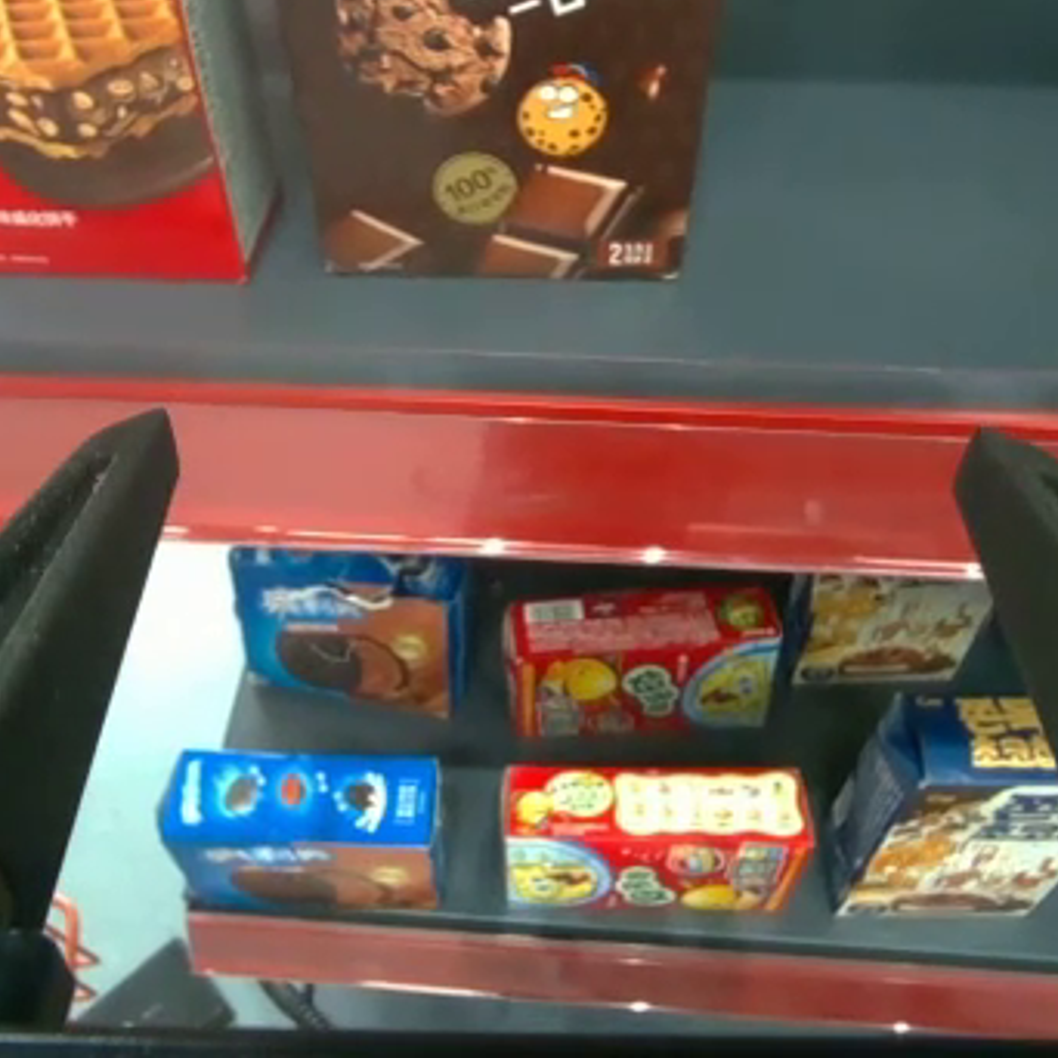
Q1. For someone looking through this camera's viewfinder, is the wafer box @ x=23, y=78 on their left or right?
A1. left

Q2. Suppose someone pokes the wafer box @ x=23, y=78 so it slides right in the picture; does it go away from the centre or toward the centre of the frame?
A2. toward the centre

